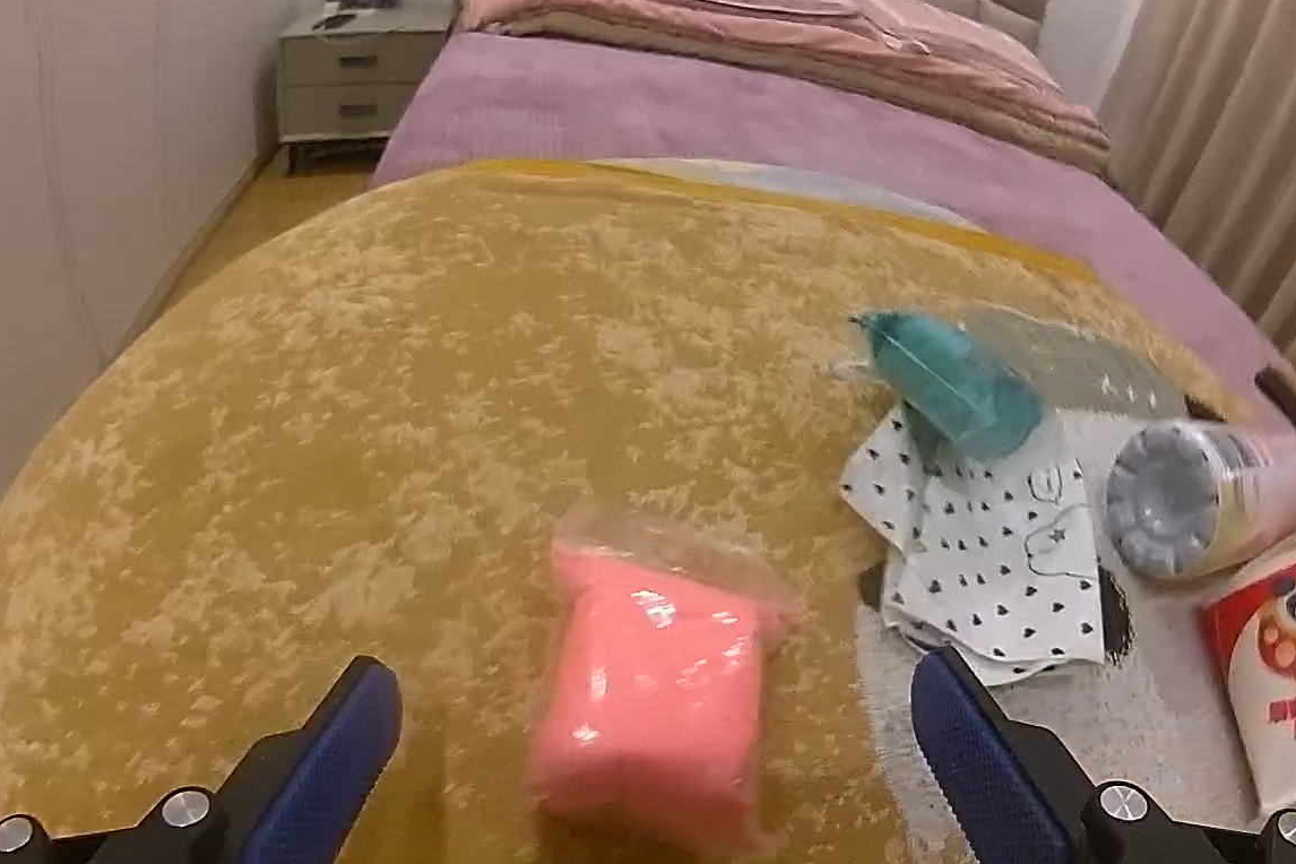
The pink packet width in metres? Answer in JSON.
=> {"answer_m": 0.040}
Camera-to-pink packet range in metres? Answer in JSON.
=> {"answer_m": 0.117}
